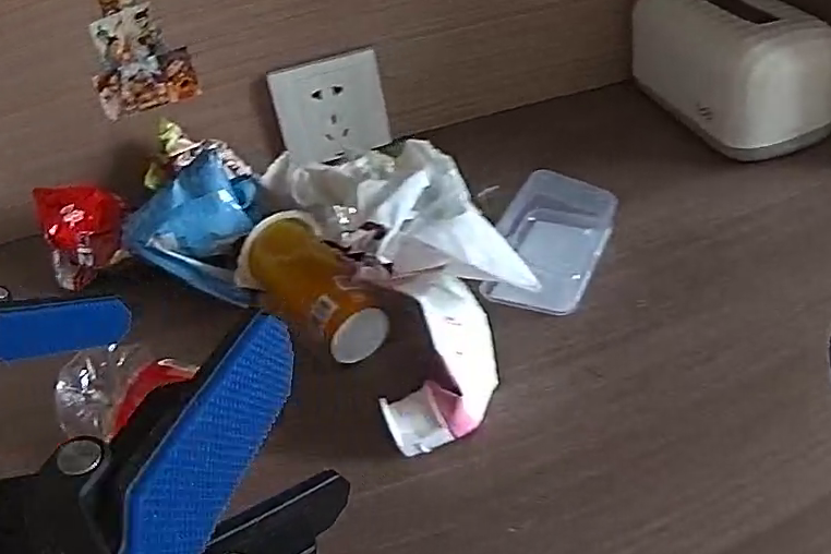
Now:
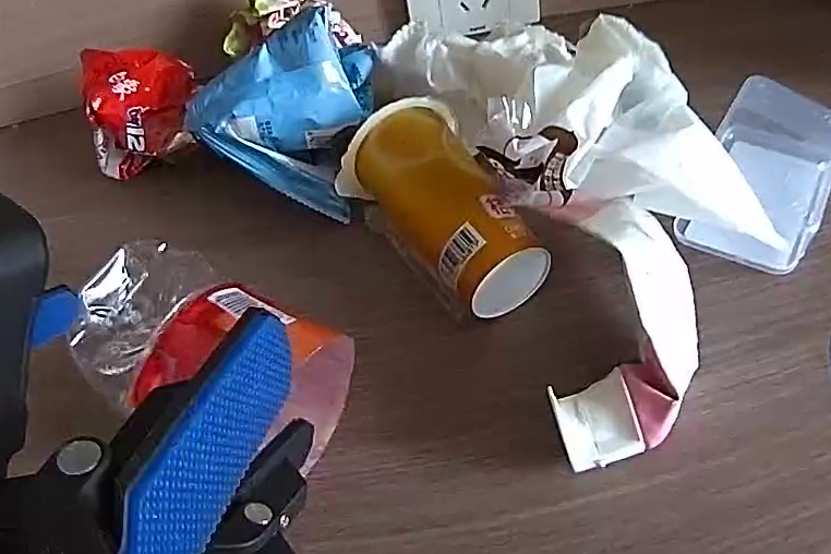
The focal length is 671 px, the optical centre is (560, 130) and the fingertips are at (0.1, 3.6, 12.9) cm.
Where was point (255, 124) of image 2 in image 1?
[174, 239]
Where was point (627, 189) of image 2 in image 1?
[434, 262]
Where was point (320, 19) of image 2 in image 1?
[213, 157]
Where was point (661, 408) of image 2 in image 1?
[452, 405]
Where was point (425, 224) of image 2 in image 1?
[297, 300]
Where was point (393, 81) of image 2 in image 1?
[271, 200]
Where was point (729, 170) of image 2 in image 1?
[500, 243]
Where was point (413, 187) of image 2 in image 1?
[287, 274]
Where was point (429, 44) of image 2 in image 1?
[294, 171]
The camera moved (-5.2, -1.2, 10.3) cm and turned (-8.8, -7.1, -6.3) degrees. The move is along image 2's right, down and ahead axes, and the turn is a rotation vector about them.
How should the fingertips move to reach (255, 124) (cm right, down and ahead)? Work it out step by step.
In image 1: (174, 239)
Lens distortion: too large to triangulate
Depth by eye ≈ 27.3 cm
Right of the camera ≈ -13.4 cm
Down from the camera ≈ -0.2 cm
From the fingertips = (right, down, depth) − fingertips = (-13.4, -0.2, 27.3) − (0.1, 3.6, 12.9) = (-13.5, -3.8, 14.4) cm
Would closing now pinch that exact spot? no
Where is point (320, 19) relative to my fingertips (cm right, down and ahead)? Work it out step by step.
In image 1: (213, 157)
Lens distortion: too large to triangulate
Depth by eye ≈ 28.4 cm
Right of the camera ≈ -10.8 cm
Down from the camera ≈ -5.0 cm
From the fingertips = (right, down, depth) − fingertips = (-10.8, -5.0, 28.4) − (0.1, 3.6, 12.9) = (-10.9, -8.6, 15.5) cm
Would closing now pinch that exact spot? no
